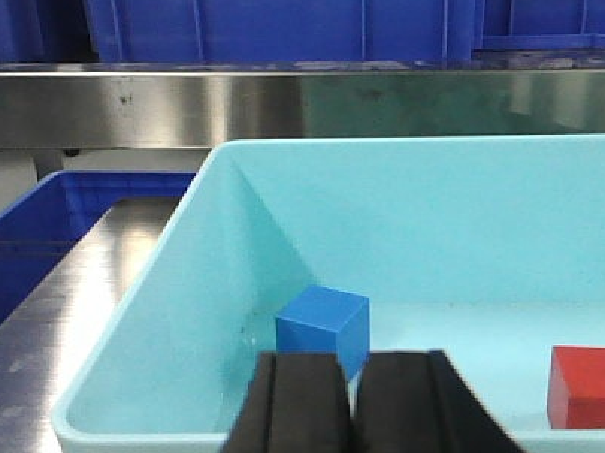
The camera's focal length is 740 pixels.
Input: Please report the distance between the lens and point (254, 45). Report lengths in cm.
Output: About 59.3 cm.
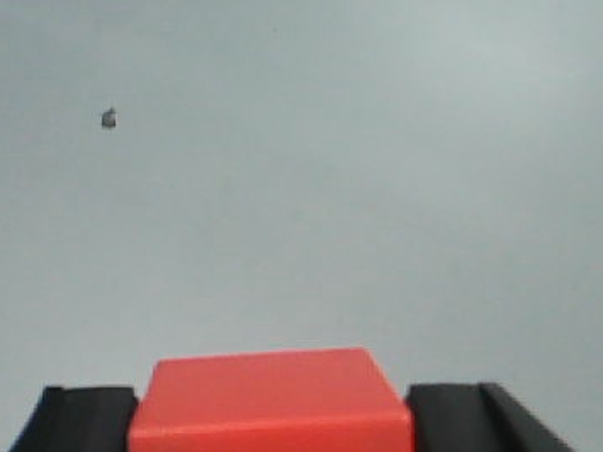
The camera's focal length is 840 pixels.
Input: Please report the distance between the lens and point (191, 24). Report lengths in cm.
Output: About 103.2 cm.
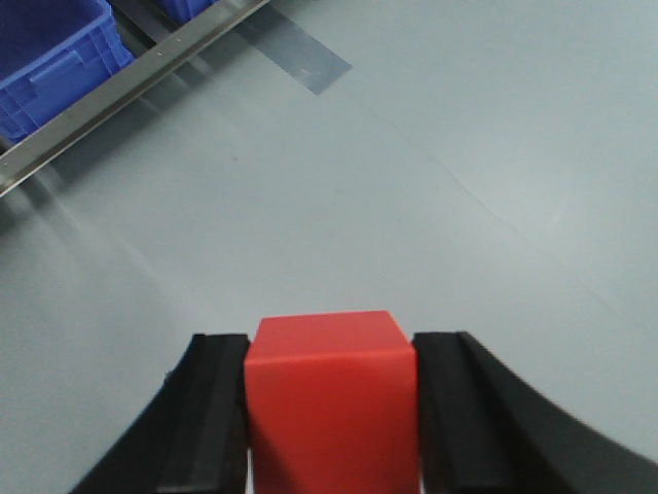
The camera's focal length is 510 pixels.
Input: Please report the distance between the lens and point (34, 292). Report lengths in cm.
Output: About 118.7 cm.
